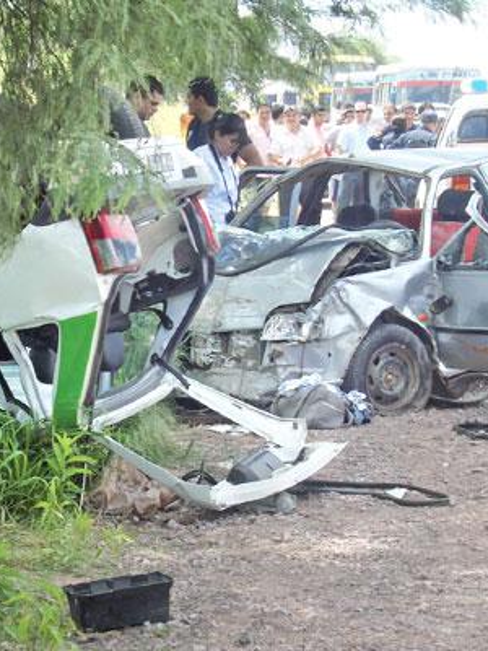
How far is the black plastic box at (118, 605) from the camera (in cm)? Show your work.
Edge pixels: (69, 610), (170, 595)
True size ≈ 36.1 cm
Size in pixels = √((170 − 69)² + (610 − 595)²) = 102 px
Focal length ≈ 1420 px
Distance = focal length × true size / size in pixels = 1420 × 36.1 / 102 = 502.6 cm
